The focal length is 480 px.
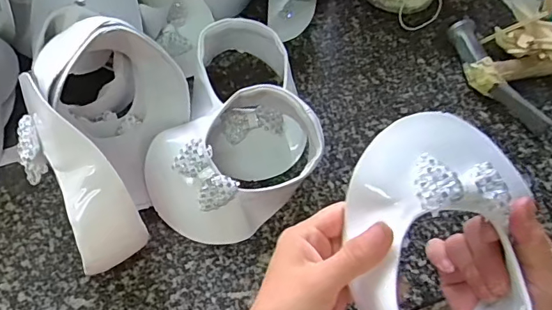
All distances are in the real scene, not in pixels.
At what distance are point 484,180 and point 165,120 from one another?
0.840ft

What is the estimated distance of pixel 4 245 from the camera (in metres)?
0.37

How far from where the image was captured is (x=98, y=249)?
1.051 feet

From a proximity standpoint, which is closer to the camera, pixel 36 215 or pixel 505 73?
pixel 36 215

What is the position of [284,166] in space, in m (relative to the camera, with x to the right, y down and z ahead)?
(0.007, 0.010, 0.435)

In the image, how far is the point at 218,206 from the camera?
37.7 cm

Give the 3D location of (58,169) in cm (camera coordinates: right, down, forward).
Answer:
(-15.1, 1.0, 31.8)

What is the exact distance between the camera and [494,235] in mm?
299

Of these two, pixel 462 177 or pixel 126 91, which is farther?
pixel 126 91

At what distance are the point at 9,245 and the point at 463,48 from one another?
1.562ft

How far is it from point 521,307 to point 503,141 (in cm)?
23.8

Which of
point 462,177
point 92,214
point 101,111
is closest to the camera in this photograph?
point 462,177

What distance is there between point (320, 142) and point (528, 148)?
23.4cm

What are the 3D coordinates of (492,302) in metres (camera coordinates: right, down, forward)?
(0.133, 0.092, 0.307)

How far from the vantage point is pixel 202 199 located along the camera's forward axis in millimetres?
375

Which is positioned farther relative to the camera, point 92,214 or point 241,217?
point 241,217

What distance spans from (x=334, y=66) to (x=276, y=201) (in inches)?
6.92

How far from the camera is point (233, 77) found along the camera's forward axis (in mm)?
490

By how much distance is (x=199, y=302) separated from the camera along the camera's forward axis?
14.46 inches

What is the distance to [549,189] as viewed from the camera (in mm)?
462

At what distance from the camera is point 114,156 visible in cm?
39.2

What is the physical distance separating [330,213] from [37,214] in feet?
0.82

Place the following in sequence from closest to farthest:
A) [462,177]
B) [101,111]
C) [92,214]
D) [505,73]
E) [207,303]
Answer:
[462,177] → [92,214] → [207,303] → [101,111] → [505,73]
